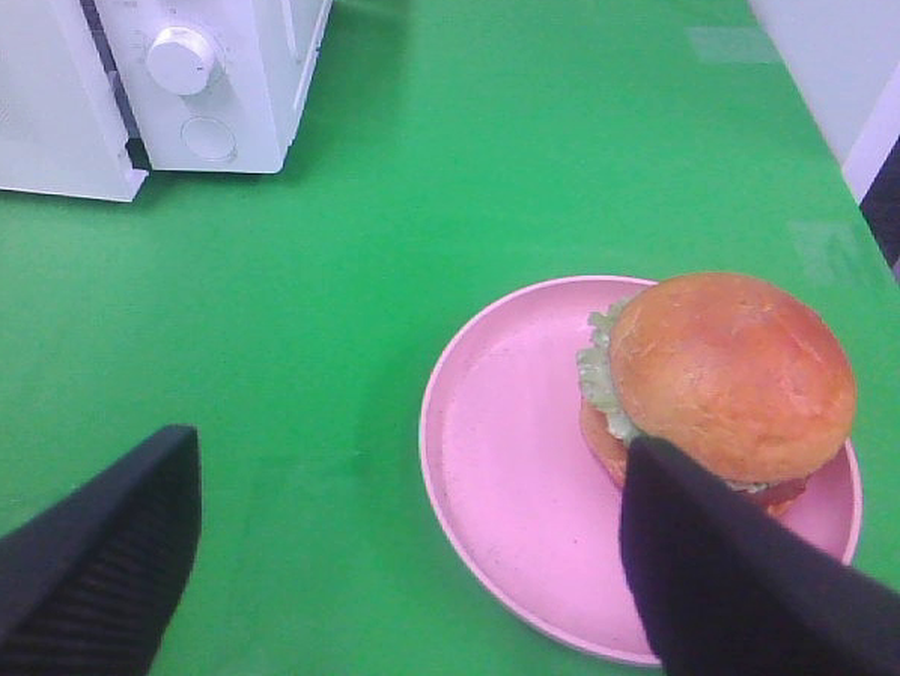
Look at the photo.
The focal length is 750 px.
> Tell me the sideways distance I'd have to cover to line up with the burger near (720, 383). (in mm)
Around 123 mm right.
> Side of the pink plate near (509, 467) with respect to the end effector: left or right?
Right, that's it.
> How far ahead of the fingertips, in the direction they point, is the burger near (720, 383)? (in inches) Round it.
6 in more.
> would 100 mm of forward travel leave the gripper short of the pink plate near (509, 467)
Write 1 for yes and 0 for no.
1
